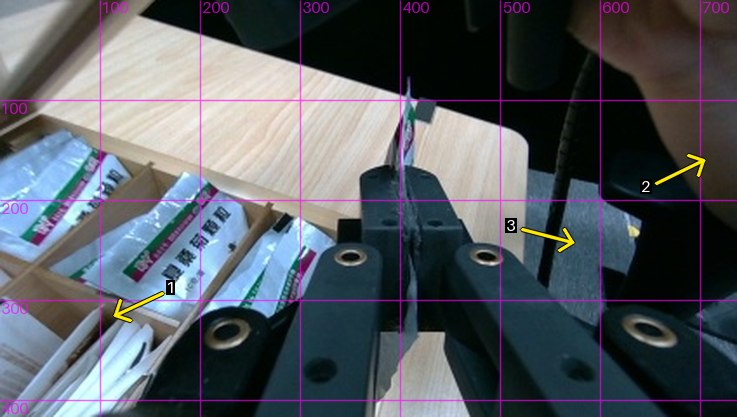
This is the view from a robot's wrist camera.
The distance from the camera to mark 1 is 15.0 cm.
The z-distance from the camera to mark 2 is 19.6 cm.
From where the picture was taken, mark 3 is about 124.5 cm away.
